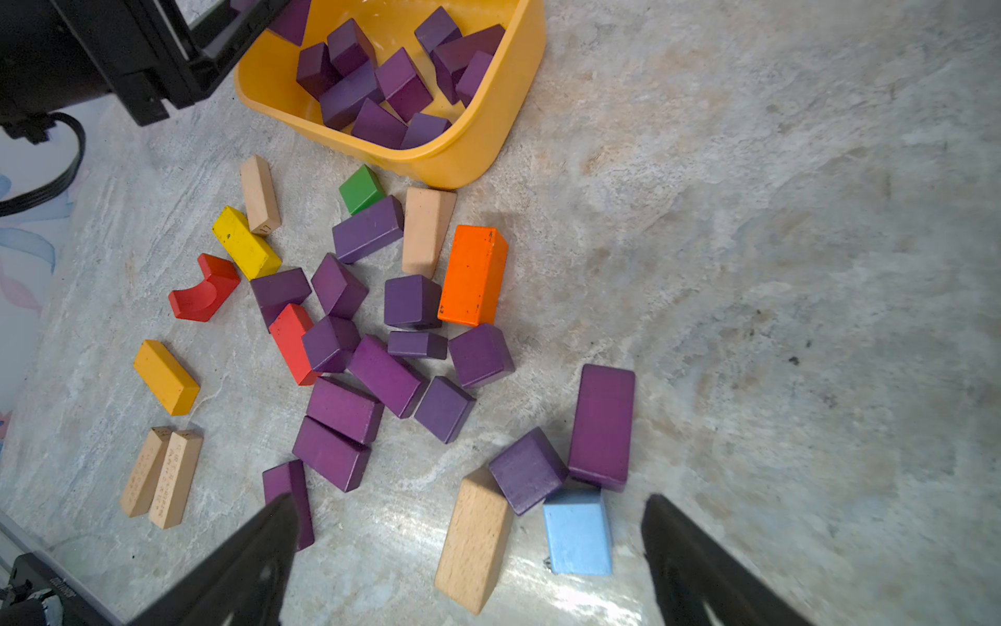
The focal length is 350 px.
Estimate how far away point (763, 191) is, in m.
0.21
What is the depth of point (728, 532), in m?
0.19
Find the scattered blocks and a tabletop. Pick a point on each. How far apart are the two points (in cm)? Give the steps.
Scattered blocks: at (388, 374), depth ≈ 26.3 cm
Tabletop: at (758, 270), depth ≈ 20.4 cm
Offset across the image ≈ 24.0 cm
Depth offset = 26.3 − 20.4 = 5.9 cm
Straight-line distance = √(offset across the image² + depth offset²) = √(24.0² + 5.9²) = 24.7 cm
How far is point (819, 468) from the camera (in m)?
0.18
